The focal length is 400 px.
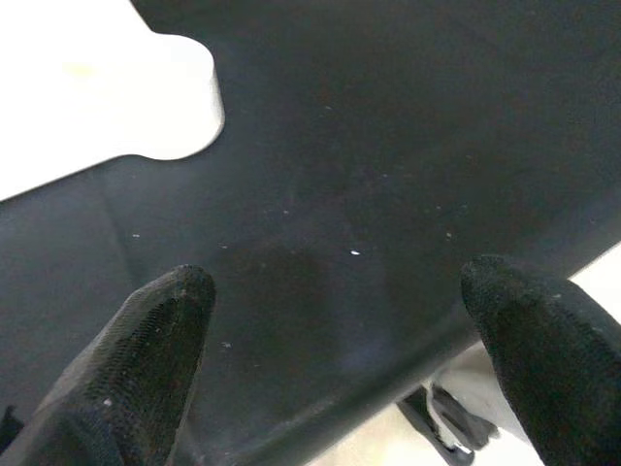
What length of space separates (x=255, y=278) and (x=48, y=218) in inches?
4.93

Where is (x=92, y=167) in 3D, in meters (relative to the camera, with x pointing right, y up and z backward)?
(-0.135, 0.040, -0.237)

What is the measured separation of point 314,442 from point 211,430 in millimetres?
45

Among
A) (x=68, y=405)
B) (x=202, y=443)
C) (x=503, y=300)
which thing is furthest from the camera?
(x=202, y=443)

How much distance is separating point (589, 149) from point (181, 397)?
26.6cm

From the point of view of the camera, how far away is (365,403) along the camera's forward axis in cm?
17.5

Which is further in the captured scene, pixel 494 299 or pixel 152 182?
pixel 152 182

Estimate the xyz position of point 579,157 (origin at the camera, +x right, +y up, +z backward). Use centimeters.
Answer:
(15.9, 4.6, -23.6)

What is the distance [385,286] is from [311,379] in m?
0.057

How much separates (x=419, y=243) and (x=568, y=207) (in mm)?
88

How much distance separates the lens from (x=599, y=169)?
0.231 metres

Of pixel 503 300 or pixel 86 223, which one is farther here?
pixel 86 223

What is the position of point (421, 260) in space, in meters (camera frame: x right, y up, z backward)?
(0.055, -0.014, -0.205)

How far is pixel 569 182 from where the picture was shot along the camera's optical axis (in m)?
0.227

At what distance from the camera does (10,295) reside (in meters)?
0.198

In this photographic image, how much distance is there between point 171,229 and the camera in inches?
8.53

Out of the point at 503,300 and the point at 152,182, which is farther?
the point at 152,182

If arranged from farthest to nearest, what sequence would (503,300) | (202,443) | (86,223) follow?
(86,223)
(202,443)
(503,300)

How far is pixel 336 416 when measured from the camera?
0.563 ft

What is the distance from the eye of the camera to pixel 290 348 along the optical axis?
18.6 cm

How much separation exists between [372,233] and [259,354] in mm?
85

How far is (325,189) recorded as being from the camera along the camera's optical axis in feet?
0.751

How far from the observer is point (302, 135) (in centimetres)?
25.1
